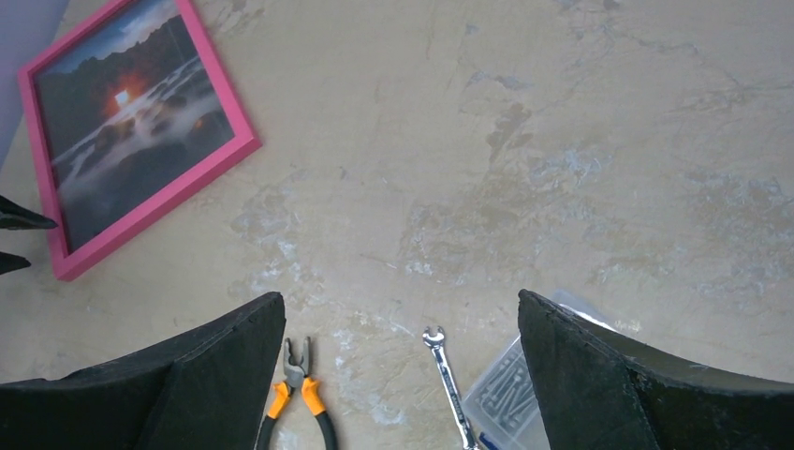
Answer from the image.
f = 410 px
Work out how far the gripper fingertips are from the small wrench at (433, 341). 26.3 centimetres.
